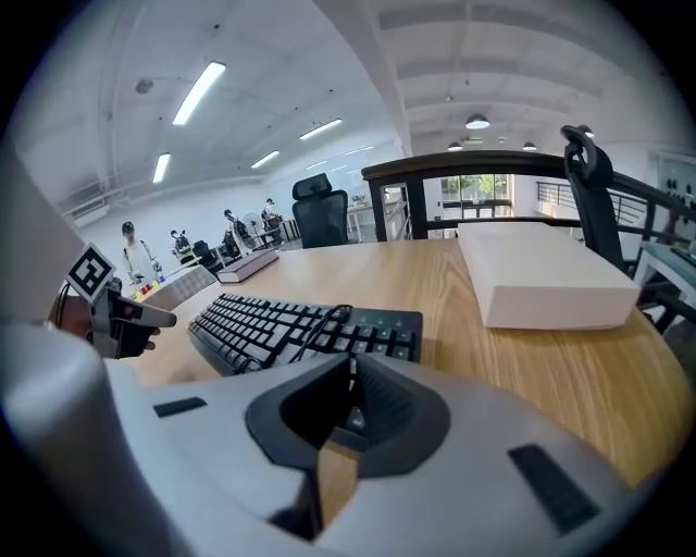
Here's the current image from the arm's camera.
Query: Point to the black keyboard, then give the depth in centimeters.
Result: (293,325), 19 cm
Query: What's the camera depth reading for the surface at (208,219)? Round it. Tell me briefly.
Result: 393 cm, roughly.
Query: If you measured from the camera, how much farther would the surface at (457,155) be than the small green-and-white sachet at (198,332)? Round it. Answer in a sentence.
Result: I don't see the small green-and-white sachet anywhere in the frame.
